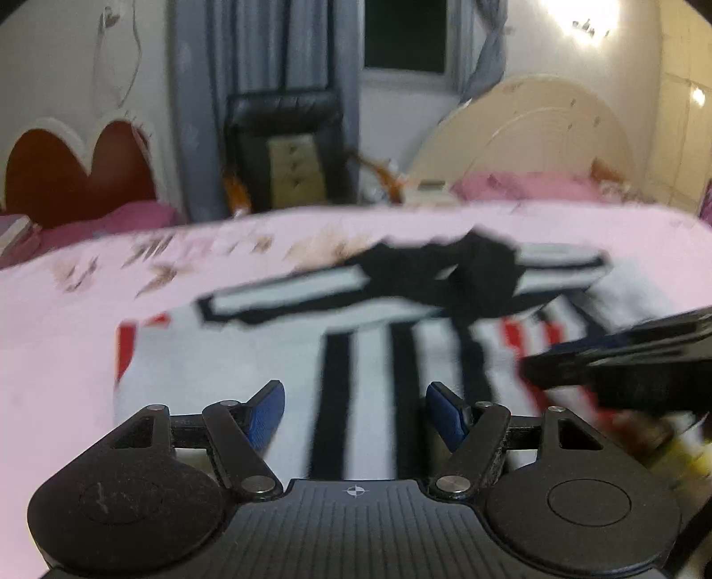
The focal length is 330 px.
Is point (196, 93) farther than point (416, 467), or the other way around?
point (196, 93)

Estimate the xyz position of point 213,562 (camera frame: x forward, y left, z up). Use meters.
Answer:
(0.040, 0.024, -0.043)

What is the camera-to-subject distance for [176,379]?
0.161 metres

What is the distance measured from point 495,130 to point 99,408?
6.038 feet

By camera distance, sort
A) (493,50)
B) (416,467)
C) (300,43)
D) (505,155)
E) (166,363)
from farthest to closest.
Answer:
(505,155), (493,50), (300,43), (166,363), (416,467)

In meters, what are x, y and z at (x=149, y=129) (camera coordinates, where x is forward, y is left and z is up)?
(1.085, 0.901, 0.774)

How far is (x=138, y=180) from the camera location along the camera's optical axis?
1.175 m

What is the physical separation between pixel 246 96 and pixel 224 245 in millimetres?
1035

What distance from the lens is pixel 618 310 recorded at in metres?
0.220

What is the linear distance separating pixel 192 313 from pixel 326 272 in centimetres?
10.4

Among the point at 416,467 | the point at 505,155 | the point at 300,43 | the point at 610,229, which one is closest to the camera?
the point at 416,467

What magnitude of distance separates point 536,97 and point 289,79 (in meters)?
1.286

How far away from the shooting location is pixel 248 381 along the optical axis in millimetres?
166

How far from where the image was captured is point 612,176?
162.6 cm

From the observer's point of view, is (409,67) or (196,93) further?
(409,67)

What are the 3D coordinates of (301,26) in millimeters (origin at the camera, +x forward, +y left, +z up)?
(951, 220, 1108)

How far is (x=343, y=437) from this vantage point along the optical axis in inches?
5.51

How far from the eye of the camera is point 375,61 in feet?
4.086

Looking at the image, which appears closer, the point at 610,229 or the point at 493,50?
the point at 610,229

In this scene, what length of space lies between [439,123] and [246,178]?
97.4cm

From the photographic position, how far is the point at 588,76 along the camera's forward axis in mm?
1299

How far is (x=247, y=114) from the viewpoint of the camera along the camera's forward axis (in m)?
0.992

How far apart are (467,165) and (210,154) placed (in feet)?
4.038
